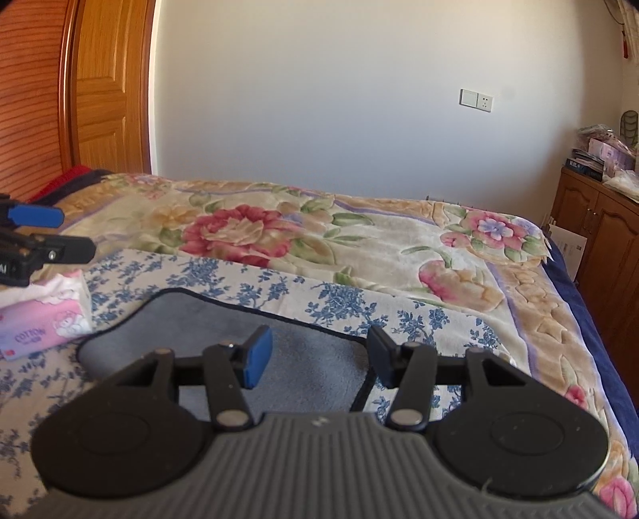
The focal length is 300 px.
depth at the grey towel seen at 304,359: 11.1 in
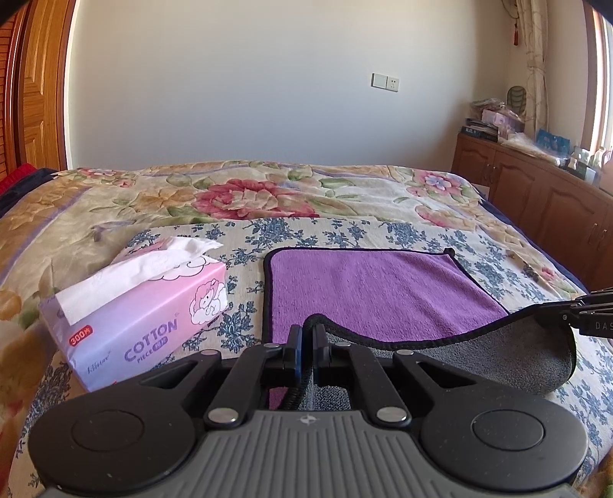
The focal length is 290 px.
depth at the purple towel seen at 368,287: 12.3 in
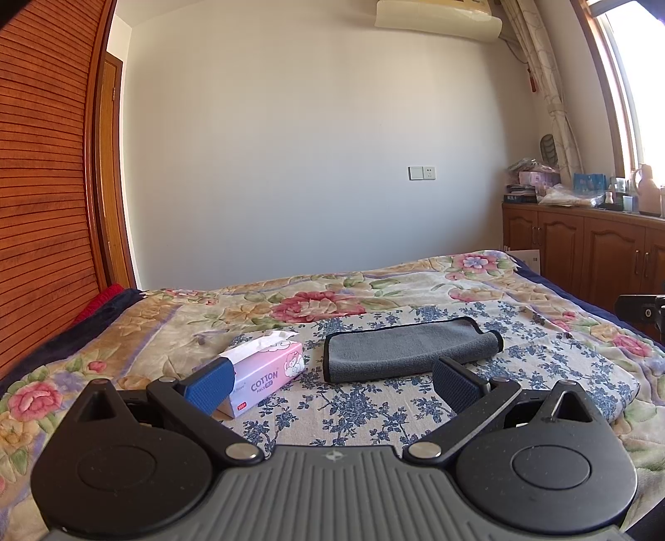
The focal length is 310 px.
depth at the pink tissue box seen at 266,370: 16.2 in
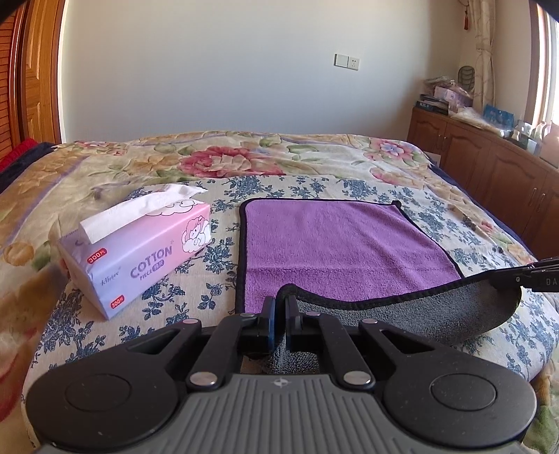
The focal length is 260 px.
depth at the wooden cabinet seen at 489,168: 38.9 in
